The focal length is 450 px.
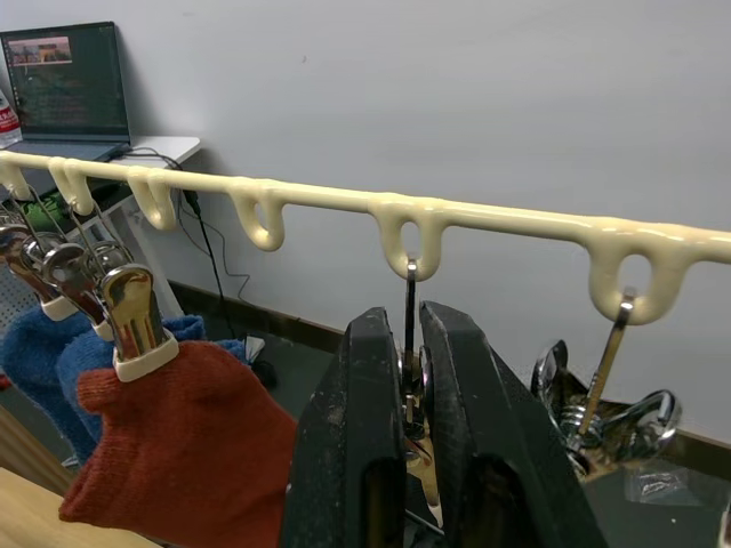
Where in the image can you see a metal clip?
(409, 344)

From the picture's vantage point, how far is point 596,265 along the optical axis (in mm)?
97

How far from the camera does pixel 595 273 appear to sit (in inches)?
3.86

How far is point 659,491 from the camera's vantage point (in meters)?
0.917

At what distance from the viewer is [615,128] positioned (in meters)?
0.663

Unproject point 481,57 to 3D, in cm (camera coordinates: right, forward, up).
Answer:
(17.9, 68.4, 32.9)

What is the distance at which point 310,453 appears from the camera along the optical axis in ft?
0.204

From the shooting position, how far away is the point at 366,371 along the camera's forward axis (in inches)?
2.88

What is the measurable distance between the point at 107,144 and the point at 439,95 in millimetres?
714

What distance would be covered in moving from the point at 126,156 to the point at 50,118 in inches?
10.54

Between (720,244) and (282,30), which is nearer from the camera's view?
(720,244)

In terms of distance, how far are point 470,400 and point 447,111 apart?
75.8 cm

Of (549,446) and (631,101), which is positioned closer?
(549,446)

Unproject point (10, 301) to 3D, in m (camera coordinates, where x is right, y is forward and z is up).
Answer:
(-0.936, 1.155, -0.084)

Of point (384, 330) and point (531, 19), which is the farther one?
point (531, 19)

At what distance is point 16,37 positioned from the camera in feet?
3.322

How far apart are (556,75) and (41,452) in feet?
2.638

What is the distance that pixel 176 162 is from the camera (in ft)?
2.978
